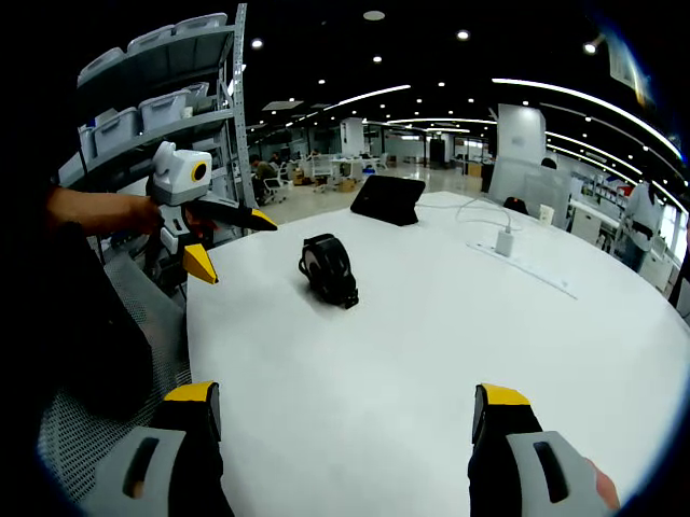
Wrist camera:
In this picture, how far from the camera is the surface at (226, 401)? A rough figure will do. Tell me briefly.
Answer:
Close to 19 cm.
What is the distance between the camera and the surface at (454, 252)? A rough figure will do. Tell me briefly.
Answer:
Maybe 45 cm.
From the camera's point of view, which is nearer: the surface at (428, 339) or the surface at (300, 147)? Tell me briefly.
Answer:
The surface at (428, 339), I think.
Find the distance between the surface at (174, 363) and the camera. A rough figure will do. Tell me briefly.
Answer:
The surface at (174, 363) sits about 22 cm away.
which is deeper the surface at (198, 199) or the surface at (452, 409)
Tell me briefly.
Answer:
Probably the surface at (198, 199).
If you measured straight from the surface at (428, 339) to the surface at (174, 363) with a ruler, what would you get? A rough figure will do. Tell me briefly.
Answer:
Approximately 33 cm.
